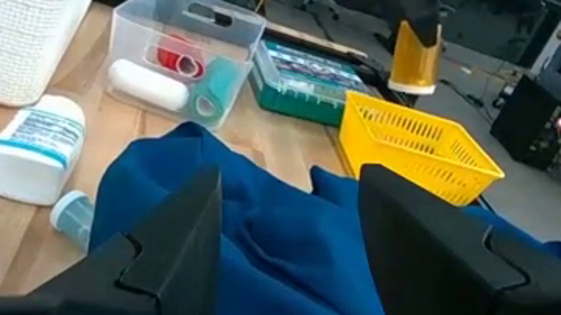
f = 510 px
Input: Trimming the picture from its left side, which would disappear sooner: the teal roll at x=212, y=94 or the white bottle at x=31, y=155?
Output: The white bottle
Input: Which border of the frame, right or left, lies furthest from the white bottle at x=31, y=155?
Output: Right
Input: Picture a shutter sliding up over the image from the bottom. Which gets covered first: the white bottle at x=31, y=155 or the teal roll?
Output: The white bottle
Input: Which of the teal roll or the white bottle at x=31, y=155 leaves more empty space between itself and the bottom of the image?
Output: The teal roll
